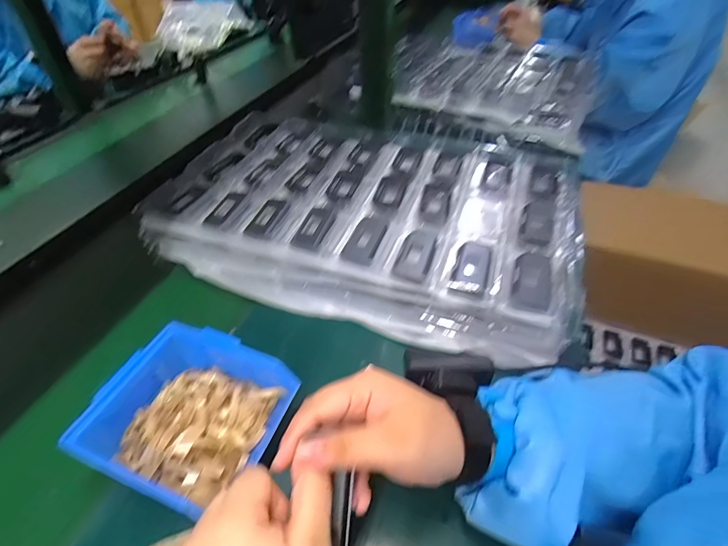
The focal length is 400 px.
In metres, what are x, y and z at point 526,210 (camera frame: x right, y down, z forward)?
(0.198, -0.076, 0.494)

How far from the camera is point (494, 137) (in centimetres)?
73.2

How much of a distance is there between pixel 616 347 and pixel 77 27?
1.593 m

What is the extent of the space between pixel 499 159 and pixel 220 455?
50.4cm

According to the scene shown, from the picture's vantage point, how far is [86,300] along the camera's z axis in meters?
0.707

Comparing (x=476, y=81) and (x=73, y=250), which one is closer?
(x=73, y=250)

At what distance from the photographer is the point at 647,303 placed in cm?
83.5

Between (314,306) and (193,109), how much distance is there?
87.4 cm

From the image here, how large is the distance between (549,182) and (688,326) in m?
0.564

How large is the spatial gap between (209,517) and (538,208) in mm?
460

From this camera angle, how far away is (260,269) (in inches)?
18.33

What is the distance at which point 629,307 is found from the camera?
857mm

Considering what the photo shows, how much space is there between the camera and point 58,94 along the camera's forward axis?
2.735 feet

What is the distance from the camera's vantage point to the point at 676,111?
89.9 cm

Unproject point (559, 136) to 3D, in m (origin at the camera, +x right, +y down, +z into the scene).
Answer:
(0.332, -0.231, 0.684)

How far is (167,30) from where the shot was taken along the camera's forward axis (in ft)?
4.263

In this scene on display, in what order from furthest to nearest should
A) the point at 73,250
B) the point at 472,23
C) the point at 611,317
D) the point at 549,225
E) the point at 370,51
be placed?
1. the point at 472,23
2. the point at 611,317
3. the point at 73,250
4. the point at 370,51
5. the point at 549,225

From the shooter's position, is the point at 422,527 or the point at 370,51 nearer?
the point at 422,527

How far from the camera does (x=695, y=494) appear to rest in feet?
0.789

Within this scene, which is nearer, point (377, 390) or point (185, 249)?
point (377, 390)

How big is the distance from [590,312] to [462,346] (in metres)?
0.640

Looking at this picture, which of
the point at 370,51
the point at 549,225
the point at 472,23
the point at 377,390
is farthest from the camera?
the point at 472,23

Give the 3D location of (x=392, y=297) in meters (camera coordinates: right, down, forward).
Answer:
(0.030, 0.026, 0.425)
